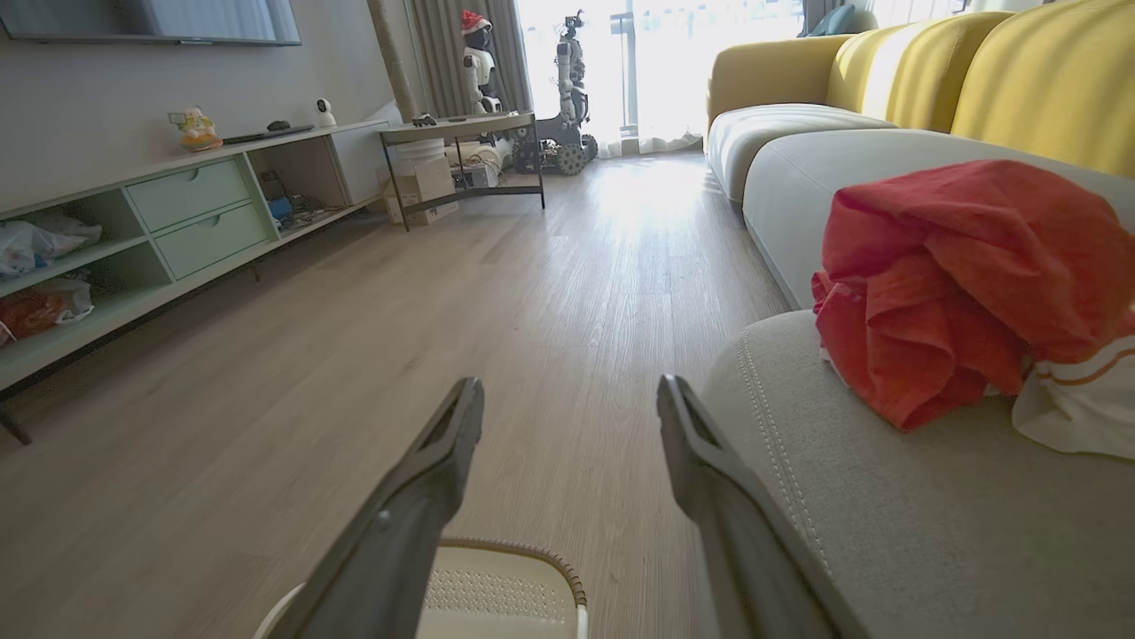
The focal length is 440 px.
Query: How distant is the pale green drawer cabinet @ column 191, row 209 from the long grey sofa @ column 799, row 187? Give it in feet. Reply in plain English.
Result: Straight line: 6 ft.
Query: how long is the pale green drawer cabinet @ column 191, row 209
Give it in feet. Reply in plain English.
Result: I'd put the pale green drawer cabinet @ column 191, row 209 at 1 ft.
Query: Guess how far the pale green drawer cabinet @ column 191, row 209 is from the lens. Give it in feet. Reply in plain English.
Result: It's about 5 ft away.
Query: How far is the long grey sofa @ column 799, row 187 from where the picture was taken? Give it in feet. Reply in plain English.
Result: Looks like 3 ft.
